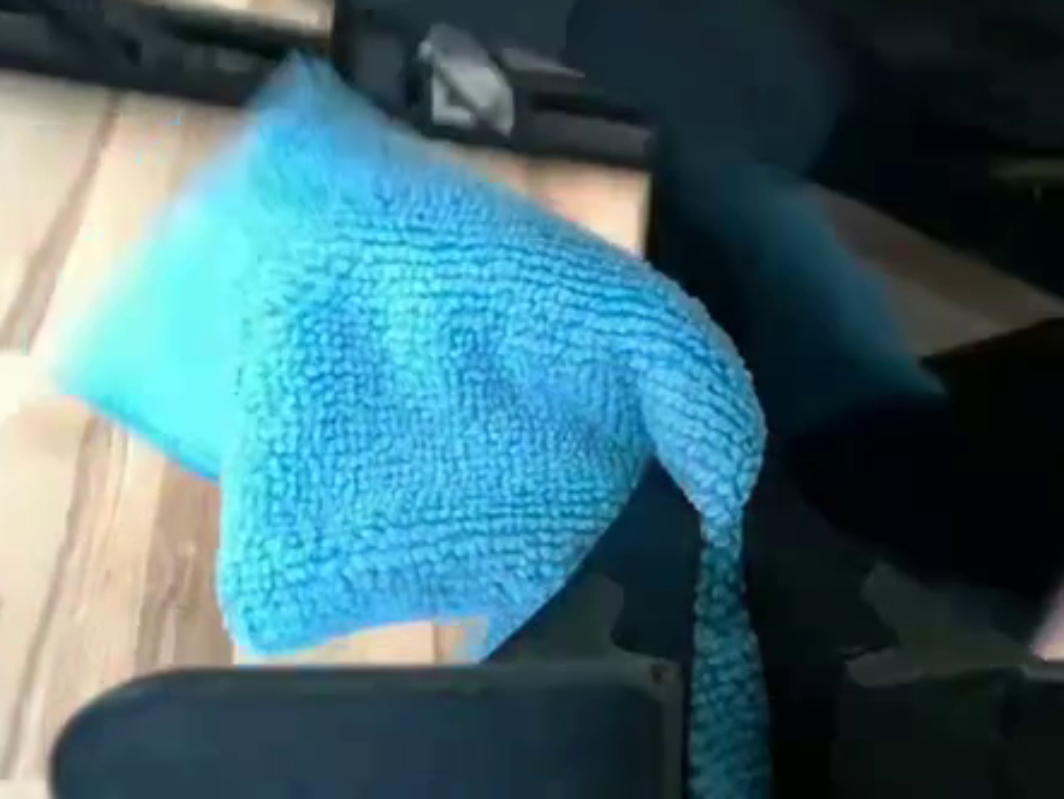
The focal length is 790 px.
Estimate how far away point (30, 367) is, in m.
0.310
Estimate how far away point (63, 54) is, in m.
0.405
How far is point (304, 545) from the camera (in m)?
0.102
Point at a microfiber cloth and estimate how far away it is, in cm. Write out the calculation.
Pixel: (427, 369)
Opposite edges: (386, 621), (614, 248)
Size in the image = √((614 - 386)² + (621 - 248)²) = 437 px
Physical size ≈ 5.9 cm
Distance = focal length × physical size / size in the image = 790 × 5.9 / 437 = 10.7 cm
